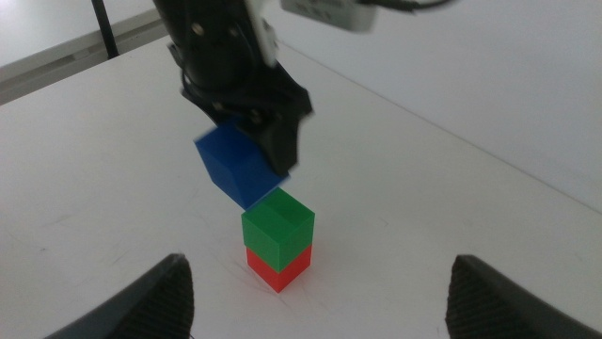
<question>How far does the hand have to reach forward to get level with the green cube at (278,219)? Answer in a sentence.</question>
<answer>The remaining forward travel before the fingers are even with the green cube at (278,219) is 26.1 cm.</answer>
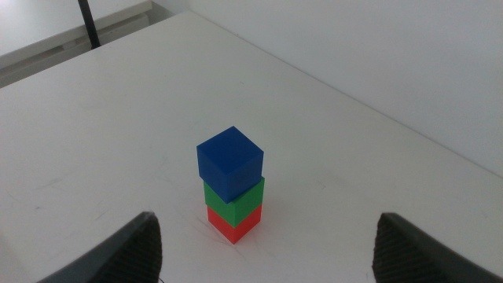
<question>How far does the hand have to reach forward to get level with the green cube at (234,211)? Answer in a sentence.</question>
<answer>The remaining forward travel before the fingers are even with the green cube at (234,211) is 24.6 cm.</answer>
